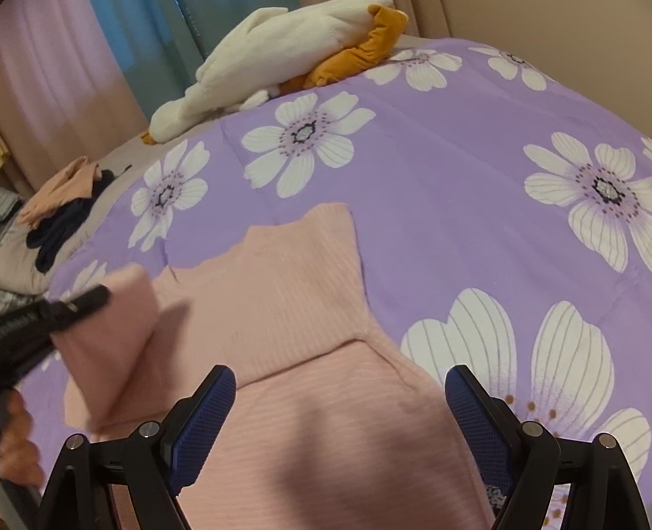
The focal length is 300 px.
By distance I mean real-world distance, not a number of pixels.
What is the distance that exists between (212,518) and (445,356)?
8.15 inches

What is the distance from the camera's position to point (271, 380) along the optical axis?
20.8cm

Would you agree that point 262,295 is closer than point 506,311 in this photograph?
No

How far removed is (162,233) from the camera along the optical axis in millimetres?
453

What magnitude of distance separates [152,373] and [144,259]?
0.248m

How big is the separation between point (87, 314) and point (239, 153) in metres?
0.394

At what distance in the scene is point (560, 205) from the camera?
0.769 feet

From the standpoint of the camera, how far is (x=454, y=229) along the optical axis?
0.255 m

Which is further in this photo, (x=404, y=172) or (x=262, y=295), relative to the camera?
(x=404, y=172)

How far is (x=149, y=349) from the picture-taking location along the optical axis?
0.276 m

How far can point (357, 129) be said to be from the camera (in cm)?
41.3

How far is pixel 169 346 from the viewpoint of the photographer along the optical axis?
27.0 cm

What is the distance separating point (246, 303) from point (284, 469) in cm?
15.7

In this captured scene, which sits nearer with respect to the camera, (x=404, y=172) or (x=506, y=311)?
(x=506, y=311)

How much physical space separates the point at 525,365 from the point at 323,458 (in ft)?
0.483

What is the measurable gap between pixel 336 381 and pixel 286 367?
0.042 m

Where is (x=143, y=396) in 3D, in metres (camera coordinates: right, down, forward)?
(-0.185, 0.126, 0.234)

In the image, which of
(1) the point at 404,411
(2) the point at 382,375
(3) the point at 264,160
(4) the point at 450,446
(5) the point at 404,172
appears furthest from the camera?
(3) the point at 264,160

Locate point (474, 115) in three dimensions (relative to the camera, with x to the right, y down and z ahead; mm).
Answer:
(231, -245, 390)

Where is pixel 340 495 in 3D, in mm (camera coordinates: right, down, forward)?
(7, 137, 138)

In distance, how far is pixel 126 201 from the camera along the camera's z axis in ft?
1.816

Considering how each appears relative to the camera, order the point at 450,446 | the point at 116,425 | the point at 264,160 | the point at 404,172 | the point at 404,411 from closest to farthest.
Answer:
the point at 450,446
the point at 404,411
the point at 116,425
the point at 404,172
the point at 264,160

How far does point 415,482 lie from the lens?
130mm
